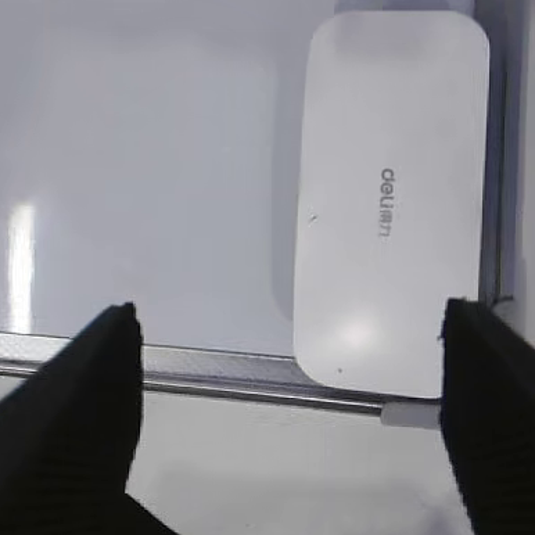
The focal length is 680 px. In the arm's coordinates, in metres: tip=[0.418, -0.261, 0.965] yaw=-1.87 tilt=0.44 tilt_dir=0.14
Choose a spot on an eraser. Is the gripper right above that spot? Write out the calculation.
Eraser: pixel (391, 207)
Spot straight below the gripper: (345, 266)
Offset right in the image ~ 0.016 m
Offset up in the image ~ 0.021 m
Image right, in the arm's axes = (cos(yaw), sin(yaw)) = (cos(-1.87), sin(-1.87)) = (-0.295, -0.956)
Image up, in the arm's axes = (-sin(yaw), cos(yaw)) = (0.956, -0.295)
Move = offset right * image right + offset up * image up = 0.016 * (-0.295, -0.956) + 0.021 * (0.956, -0.295) = (0.015, -0.021) m
Goal = tip + move = (0.418, -0.261) + (0.015, -0.021) = (0.433, -0.282) m
Length of the move = sqrt(0.015**2 + (-0.021)**2) = 0.026 m
Lined up (within 0.02 m)? 0.026 >= 0.02, so no
